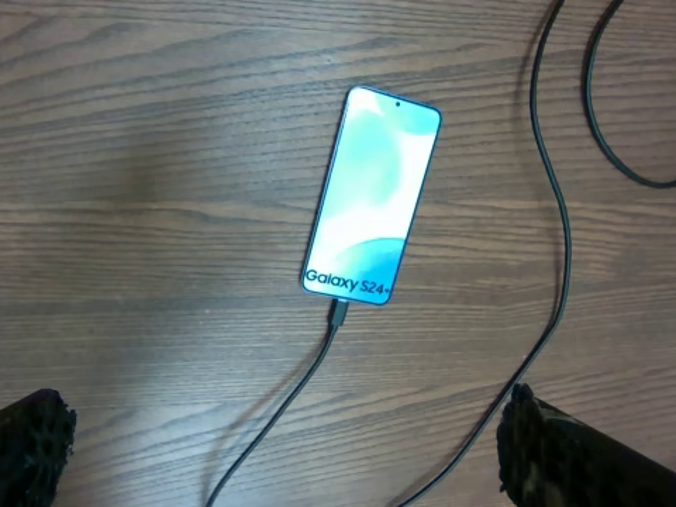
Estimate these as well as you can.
Input: I want to know the distance between the gripper fingertips and the charger at <568, 245>. Report lengths in centimeters. Just the number.
Output: 37.3
Input: I want to know the distance between the gripper fingertips and the phone at <373, 195>. Report lengths in centimeters. Just the number.
Output: 27.3
